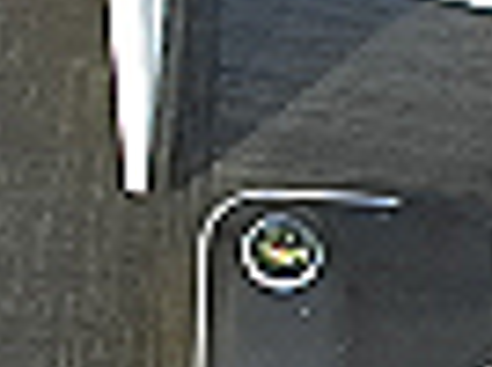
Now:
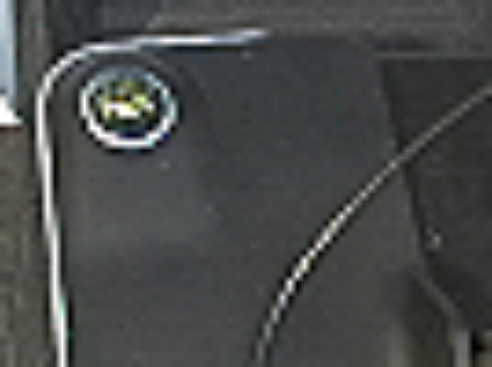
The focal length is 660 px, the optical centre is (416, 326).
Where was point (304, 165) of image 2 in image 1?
[422, 322]
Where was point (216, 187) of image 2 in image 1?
[346, 333]
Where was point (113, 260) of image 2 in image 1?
out of view
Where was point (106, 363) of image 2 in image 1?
out of view
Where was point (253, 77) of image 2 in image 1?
[387, 237]
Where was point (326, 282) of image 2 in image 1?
out of view
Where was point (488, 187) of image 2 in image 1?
out of view
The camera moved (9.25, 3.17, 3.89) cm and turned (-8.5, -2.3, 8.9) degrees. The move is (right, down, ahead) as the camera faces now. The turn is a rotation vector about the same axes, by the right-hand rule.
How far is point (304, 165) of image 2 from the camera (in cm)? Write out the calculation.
Same point in image 1: (422, 322)
Lens distortion: small
Corrected for the turn = (422, 322) rotated by (8.5, 2.3, -8.9) degrees = (440, 221)
Parallax in x = 440 - 304 = 136 px
Pixels from centre = 440 - 416 = 24 px
Depth = (focal length · move right - pixels from centre · move ahead) / parallax = (660 · 9.25 - 24 · 3.89) / 136 = (6105 - 93.36) / 136 = 6011.64 / 136 = 44.2 cm
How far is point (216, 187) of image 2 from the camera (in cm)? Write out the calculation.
Same point in image 1: (346, 333)
Lens distortion: small
Corrected for the turn = (346, 333) rotated by (8.5, 2.3, -8.9) degrees = (366, 244)
Parallax in x = 366 - 216 = 150 px
Pixels from centre = 366 - 416 = -50 px
Depth = (focal length · move right - pixels from centre · move ahead) / parallax = (660 · 9.25 - (-50) · 3.89) / 150 = (6105 - (-194.5)) / 150 = 6299.5 / 150 = 42.0 cm
